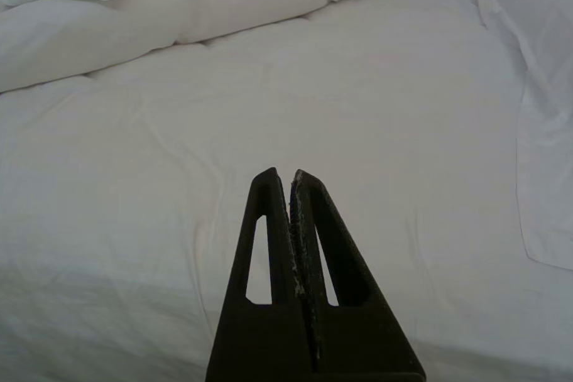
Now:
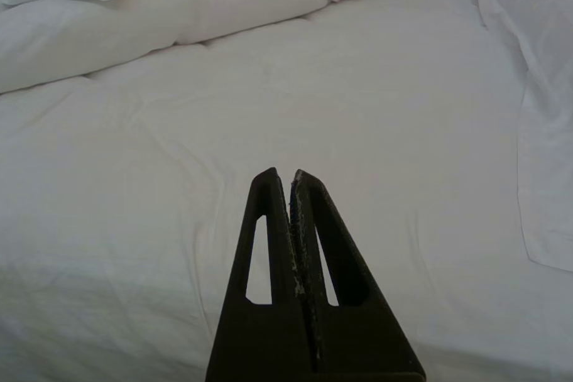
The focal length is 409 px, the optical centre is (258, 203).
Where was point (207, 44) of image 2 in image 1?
[207, 43]
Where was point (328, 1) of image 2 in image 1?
[328, 1]
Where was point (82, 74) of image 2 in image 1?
[83, 73]
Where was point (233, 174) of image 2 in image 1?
[233, 173]
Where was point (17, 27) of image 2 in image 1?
[18, 26]
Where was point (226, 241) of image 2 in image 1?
[226, 240]
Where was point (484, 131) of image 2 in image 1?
[483, 130]
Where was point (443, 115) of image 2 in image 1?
[443, 114]
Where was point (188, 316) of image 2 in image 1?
[189, 314]
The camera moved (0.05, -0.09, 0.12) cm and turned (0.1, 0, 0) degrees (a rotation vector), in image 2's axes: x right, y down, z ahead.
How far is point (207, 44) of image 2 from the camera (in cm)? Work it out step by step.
Match in image 1: (207, 43)
Lens distortion: small
Corrected for the turn = (207, 43) rotated by (-0.1, 0, 0) degrees = (207, 44)
Parallax in x = 207 − 207 = 0 px, too small to triangulate
Depth by eye ≈ 64.1 cm
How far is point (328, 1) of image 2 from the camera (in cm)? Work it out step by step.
Match in image 1: (328, 1)
Lens distortion: small
Corrected for the turn = (328, 1) rotated by (-0.1, 0, 0) degrees = (328, 2)
Parallax in y = 2 − 1 = 1 px, too small to triangulate
Depth by eye ≈ 73.4 cm
